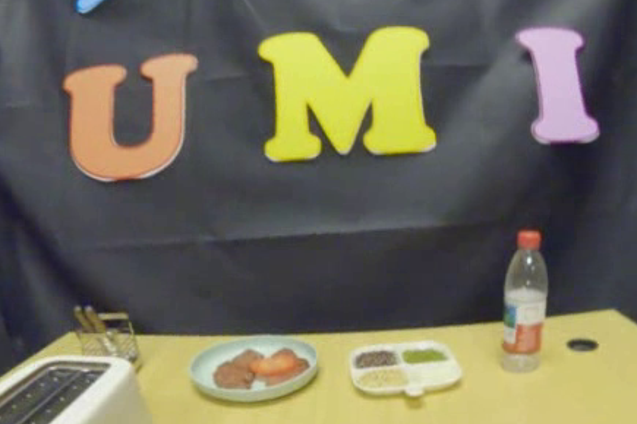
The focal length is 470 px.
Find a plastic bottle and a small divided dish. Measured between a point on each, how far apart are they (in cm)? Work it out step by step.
Plastic bottle: pixel (529, 265), depth ≈ 63.6 cm
Small divided dish: pixel (404, 367), depth ≈ 68.2 cm
Offset in the image plane ≈ 24.6 cm
Depth offset = 68.2 − 63.6 = 4.6 cm
Distance = √(offset in the image plane² + depth offset²) = √(24.6² + 4.6²) = 25.0 cm
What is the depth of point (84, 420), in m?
0.281
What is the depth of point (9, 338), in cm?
84.9
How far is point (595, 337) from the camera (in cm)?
77.8
